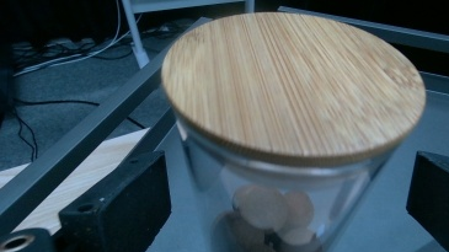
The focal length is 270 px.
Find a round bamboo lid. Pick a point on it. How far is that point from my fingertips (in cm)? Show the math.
Where the fingertips would meet: pixel (285, 162), depth ≈ 11.2 cm
Round bamboo lid: pixel (299, 92), depth ≈ 6.0 cm
Ahead = object depth - fingertip depth = 6.0 - 11.2 = -5.2 cm
Right of the fingertips ≈ -0.2 cm
Down from the fingertips ≈ -1.9 cm
Total distance = √(ahead² + right² + down²) = √((-5.2)² + (-0.2)² + (-1.9)²) = 5.5 cm
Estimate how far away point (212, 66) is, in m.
0.07
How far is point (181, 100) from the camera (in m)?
0.06
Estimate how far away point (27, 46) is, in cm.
157.0
